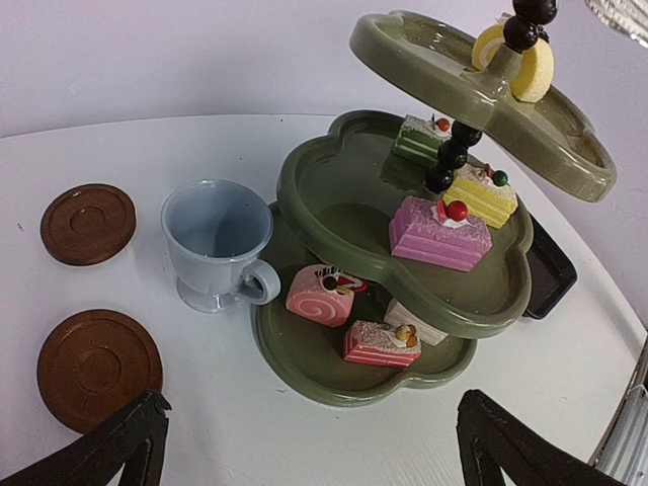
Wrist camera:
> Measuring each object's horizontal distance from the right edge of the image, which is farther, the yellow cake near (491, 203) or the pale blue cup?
The pale blue cup
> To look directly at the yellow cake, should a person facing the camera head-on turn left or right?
Left
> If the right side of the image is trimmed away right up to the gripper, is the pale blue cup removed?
No
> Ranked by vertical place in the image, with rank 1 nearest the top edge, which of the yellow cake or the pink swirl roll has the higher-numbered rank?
The pink swirl roll
